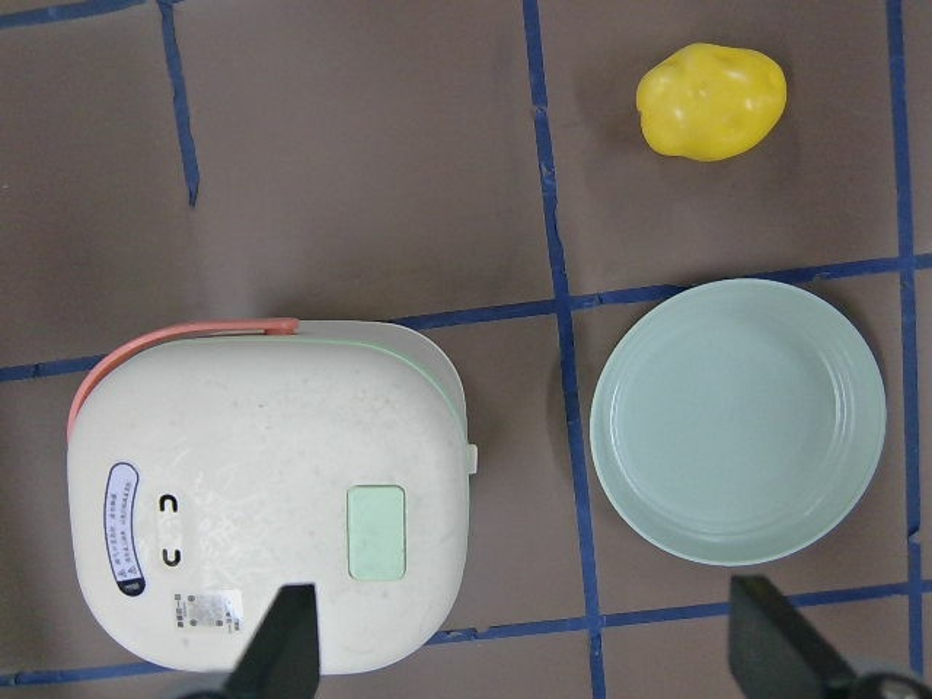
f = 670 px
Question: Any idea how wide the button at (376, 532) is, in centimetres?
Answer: About 2.6 centimetres

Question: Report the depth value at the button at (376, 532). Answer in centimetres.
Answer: About 30.2 centimetres

